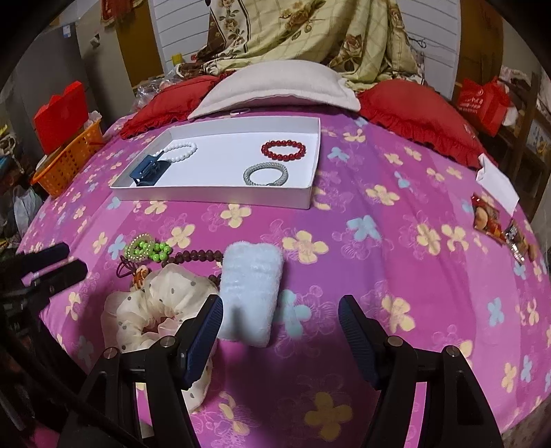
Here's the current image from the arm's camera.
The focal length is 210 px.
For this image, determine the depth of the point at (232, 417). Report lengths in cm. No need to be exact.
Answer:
~12 centimetres
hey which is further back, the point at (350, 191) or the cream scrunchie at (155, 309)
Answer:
the point at (350, 191)
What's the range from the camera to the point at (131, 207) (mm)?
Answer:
~281 millimetres
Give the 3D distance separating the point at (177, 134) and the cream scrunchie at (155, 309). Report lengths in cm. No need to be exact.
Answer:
~40 centimetres
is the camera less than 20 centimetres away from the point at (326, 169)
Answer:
no
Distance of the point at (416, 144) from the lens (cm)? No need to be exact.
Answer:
~33 centimetres
